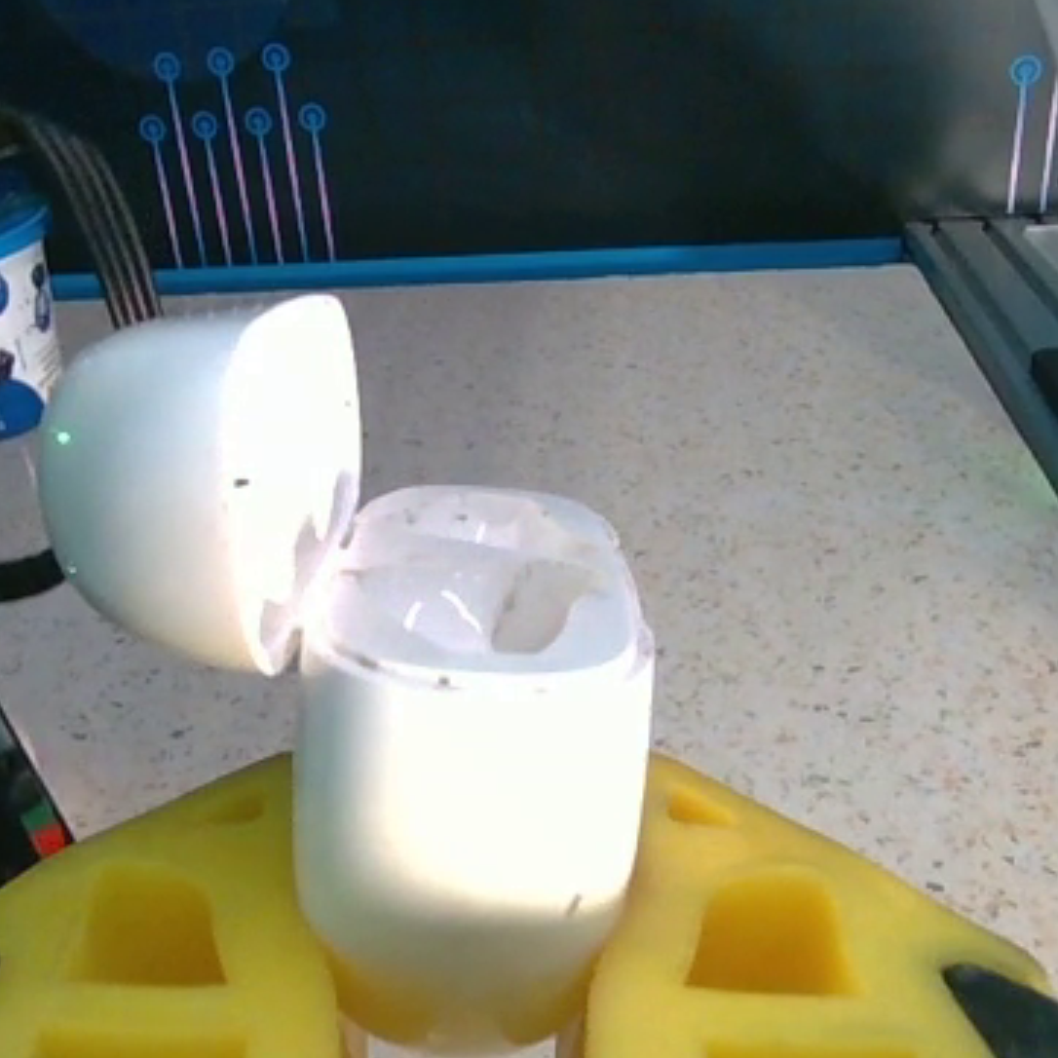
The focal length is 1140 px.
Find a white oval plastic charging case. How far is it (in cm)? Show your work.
Position in the image: (466, 632)
Edge pixels: (190, 319), (595, 951)
Apparent size = sqrt((595 - 190)**2 + (951 - 319)**2) = 751 px
Actual size ~ 4.2 cm
Distance = focal length * actual size / apparent size = 1140 * 4.2 / 751 = 6.4 cm
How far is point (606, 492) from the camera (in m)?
0.448
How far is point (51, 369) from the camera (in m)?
0.562
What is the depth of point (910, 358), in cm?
52.9
